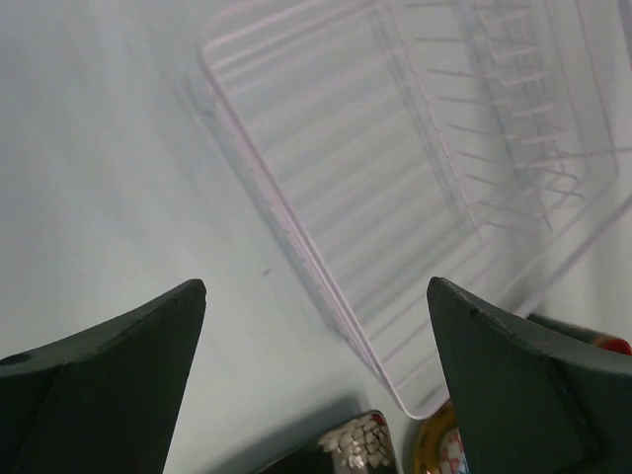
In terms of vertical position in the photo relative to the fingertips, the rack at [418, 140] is further up.
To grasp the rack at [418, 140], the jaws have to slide right.
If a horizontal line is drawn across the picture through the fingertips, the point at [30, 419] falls below it.
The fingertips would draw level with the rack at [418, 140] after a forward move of 25 centimetres.
